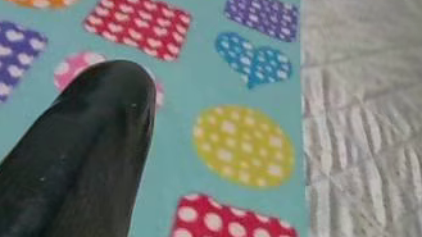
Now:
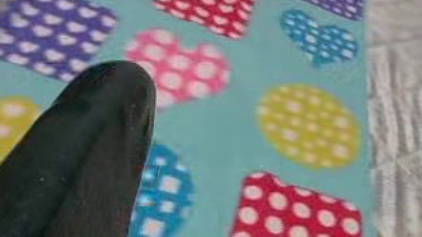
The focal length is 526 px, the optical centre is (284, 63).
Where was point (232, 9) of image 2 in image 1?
[167, 32]
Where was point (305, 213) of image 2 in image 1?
[241, 233]
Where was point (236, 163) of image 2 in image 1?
[170, 185]
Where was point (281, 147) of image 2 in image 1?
[216, 168]
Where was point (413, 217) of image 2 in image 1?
[347, 232]
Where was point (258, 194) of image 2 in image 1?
[193, 215]
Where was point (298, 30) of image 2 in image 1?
[232, 52]
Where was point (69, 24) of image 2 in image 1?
out of view
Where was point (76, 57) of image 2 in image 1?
[1, 81]
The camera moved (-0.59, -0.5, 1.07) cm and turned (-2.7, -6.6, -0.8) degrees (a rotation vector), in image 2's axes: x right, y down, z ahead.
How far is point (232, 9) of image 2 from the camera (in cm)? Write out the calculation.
In image 1: (167, 32)
Lens distortion: small
Corrected for the turn = (167, 32) rotated by (2.7, 6.6, 0.8) degrees = (230, 7)
Parallax in x = 230 − 232 = -2 px, too small to triangulate
Depth by eye ≈ 75.1 cm
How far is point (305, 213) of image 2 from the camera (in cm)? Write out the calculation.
In image 1: (241, 233)
Lens distortion: small
Corrected for the turn = (241, 233) rotated by (2.7, 6.6, 0.8) degrees = (300, 205)
Parallax in y = 205 − 213 = -8 px, too small to triangulate
Depth by eye ≈ 53.3 cm
